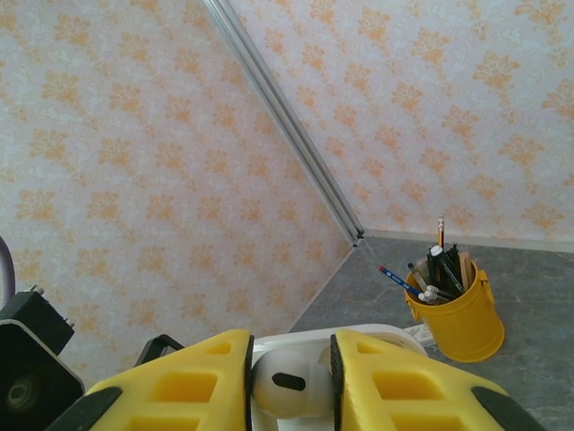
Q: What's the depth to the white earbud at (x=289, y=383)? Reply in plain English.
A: It's roughly 81 mm from the lens.
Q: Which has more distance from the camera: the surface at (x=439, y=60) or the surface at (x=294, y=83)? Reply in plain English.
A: Probably the surface at (x=294, y=83).
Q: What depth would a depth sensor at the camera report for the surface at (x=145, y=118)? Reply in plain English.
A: 655 mm, roughly.
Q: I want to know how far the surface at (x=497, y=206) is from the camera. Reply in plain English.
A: It's 613 mm away.
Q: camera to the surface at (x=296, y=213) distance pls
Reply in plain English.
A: The camera is 848 mm from the surface at (x=296, y=213).
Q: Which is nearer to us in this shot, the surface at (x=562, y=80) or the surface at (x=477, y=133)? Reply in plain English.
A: That would be the surface at (x=562, y=80).
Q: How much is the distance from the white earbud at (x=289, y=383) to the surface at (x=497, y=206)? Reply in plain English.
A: I'd say 643 mm.
